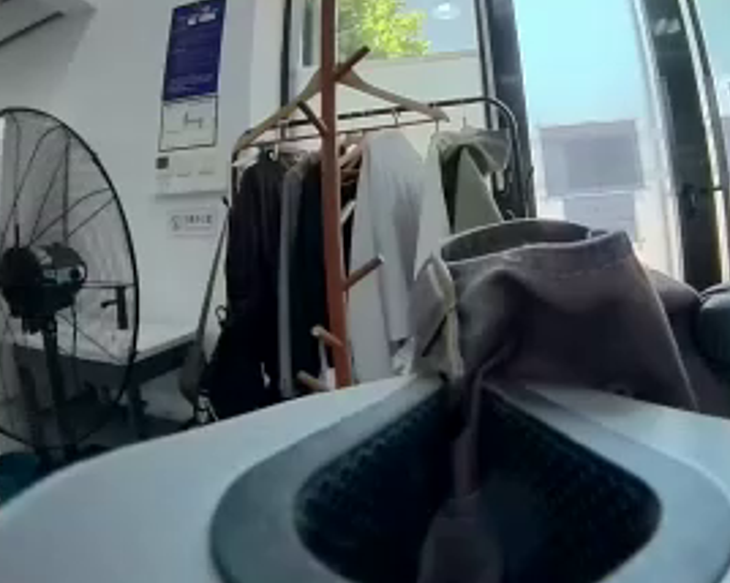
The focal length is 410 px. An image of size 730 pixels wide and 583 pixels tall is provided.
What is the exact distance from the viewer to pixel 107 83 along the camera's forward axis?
166.9 centimetres

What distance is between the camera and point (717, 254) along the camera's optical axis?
129.2 cm

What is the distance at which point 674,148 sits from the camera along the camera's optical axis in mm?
1286

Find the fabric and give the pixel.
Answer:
[499, 535]

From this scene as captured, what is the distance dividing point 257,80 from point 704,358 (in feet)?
5.611

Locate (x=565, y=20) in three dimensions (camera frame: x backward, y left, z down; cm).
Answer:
(-135.2, -83.5, -114.5)

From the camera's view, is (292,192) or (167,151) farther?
(167,151)

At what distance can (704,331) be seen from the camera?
4.58 inches

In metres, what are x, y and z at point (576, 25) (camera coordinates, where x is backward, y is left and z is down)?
(-1.342, -0.881, -1.116)

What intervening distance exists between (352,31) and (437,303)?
1.965 m

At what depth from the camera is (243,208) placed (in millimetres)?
1217

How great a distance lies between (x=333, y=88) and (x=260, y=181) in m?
0.603

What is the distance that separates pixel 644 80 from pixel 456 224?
1186mm

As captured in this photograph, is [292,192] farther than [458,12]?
No

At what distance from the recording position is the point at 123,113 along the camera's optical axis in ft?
5.411

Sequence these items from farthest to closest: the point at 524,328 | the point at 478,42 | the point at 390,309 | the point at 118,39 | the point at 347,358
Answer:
1. the point at 118,39
2. the point at 478,42
3. the point at 390,309
4. the point at 347,358
5. the point at 524,328

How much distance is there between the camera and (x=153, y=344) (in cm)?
145.4

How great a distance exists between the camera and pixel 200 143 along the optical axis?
1.536m

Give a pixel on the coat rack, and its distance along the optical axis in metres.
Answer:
(328, 170), 0.721 metres
